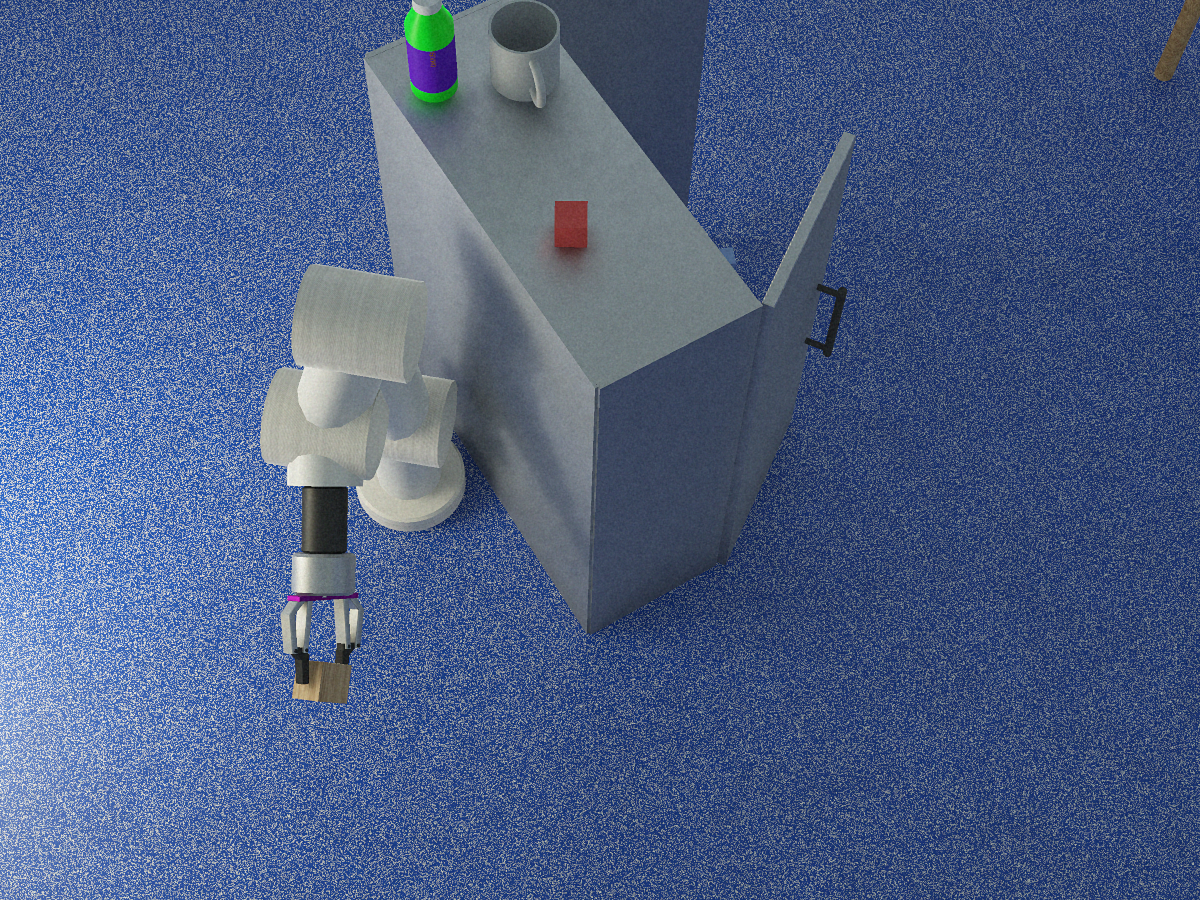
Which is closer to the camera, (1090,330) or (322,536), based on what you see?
(322,536)

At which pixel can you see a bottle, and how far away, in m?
(431, 51), 1.832 m

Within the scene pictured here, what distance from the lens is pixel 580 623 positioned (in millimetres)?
2276

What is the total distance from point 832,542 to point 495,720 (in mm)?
501

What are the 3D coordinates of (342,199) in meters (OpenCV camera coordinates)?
(-0.374, -0.364, 2.593)

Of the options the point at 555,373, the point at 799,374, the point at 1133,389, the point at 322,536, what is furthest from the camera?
the point at 1133,389

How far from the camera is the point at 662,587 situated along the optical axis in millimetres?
2278

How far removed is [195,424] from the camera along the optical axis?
240.8 centimetres

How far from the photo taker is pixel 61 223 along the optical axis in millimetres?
2563

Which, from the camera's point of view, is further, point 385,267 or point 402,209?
point 385,267

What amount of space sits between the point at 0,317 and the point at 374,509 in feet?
2.050

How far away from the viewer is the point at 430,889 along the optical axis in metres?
2.112

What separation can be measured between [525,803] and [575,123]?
82.4 centimetres

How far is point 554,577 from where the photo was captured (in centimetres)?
228.6

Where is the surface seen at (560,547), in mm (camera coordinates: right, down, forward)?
(-48, 119, 2178)

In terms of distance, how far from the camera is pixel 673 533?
7.050 ft

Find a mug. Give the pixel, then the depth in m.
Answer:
(524, 36), 1.921 m

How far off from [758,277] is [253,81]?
825 mm

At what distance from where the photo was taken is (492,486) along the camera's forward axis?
7.751 feet
